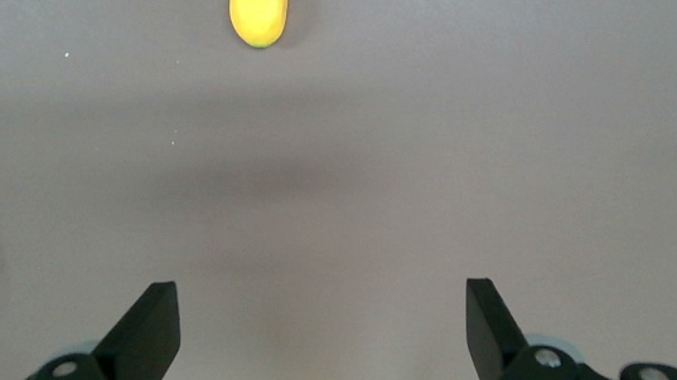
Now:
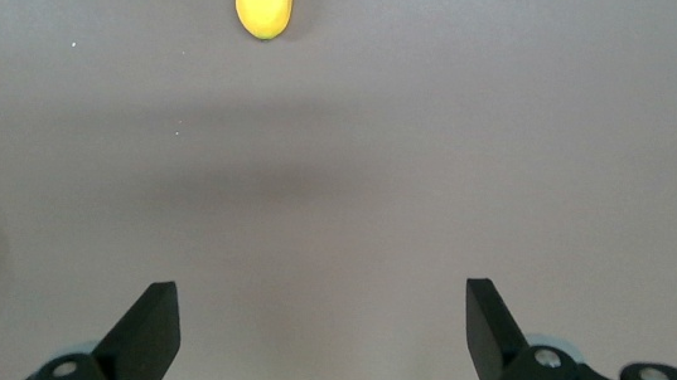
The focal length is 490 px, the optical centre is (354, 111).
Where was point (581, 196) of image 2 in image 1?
[580, 199]
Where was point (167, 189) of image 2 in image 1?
[164, 198]
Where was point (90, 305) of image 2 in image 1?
[90, 314]
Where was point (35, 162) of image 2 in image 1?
[32, 174]
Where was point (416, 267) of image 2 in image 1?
[416, 272]
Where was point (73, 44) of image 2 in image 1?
[66, 54]
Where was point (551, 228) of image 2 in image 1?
[550, 231]
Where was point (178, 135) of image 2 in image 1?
[174, 144]
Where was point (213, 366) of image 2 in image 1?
[215, 373]
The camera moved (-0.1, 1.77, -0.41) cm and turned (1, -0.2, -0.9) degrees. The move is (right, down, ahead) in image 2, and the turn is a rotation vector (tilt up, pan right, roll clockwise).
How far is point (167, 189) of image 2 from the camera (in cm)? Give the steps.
In image 1: (164, 198)
Lens distortion: small
Corrected for the turn = (164, 198) rotated by (-1, 0.2, 0.9) degrees = (164, 204)
Parallax in y = 204 - 189 = 15 px
Pixels from centre = 204 - 111 = 93 px
Depth = (focal length × move down - pixels from centre × move ahead) / parallax = (490 × 1.77 - 93 × (-0.41)) / 15 = (867.3 - (-38.13)) / 15 = 905.43 / 15 = 60.4 cm
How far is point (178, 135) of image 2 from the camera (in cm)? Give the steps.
In image 1: (174, 144)
Lens distortion: small
Corrected for the turn = (174, 144) rotated by (-1, 0.2, 0.9) degrees = (175, 150)
Parallax in y = 150 - 135 = 15 px
Pixels from centre = 150 - 111 = 39 px
Depth = (focal length × move down - pixels from centre × move ahead) / parallax = (490 × 1.77 - 39 × (-0.41)) / 15 = (867.3 - (-15.99)) / 15 = 883.29 / 15 = 58.9 cm
